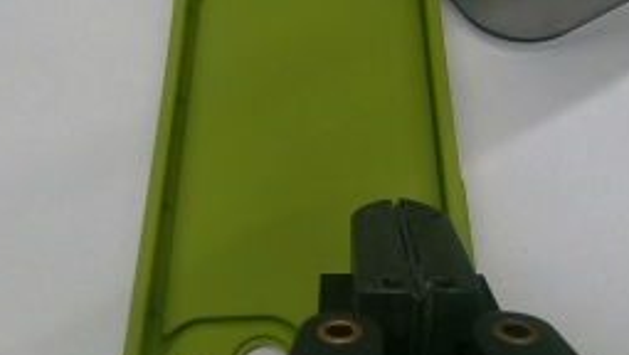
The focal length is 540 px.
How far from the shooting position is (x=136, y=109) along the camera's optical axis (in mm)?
162

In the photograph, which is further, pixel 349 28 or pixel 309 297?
pixel 349 28

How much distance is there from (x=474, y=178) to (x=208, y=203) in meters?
0.07

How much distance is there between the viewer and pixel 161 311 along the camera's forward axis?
129mm

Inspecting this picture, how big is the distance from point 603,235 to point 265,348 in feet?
0.28

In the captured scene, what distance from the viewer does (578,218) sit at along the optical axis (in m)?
0.13

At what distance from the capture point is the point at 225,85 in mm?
158

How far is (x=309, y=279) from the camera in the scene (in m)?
0.13

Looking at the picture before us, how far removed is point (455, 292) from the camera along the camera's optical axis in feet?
0.23

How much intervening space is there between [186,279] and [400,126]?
69 millimetres

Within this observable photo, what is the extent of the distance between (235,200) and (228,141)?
0.060 ft

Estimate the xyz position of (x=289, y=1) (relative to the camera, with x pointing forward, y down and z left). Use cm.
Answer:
(16.8, -5.4, 0.7)

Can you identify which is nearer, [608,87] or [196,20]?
[608,87]

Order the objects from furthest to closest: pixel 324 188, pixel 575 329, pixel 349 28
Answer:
pixel 349 28, pixel 324 188, pixel 575 329

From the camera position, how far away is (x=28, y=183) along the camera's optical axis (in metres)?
0.15

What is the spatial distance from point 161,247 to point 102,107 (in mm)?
54

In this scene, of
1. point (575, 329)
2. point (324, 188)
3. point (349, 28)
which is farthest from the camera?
point (349, 28)

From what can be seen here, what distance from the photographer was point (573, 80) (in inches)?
5.83

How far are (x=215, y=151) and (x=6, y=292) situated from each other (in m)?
0.07

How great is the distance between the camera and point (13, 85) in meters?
0.17

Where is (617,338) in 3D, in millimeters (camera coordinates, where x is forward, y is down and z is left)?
(116, 37, -69)

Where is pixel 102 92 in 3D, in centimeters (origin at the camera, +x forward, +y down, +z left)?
(16.6, -2.5, 6.4)

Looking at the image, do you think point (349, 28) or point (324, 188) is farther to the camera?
point (349, 28)
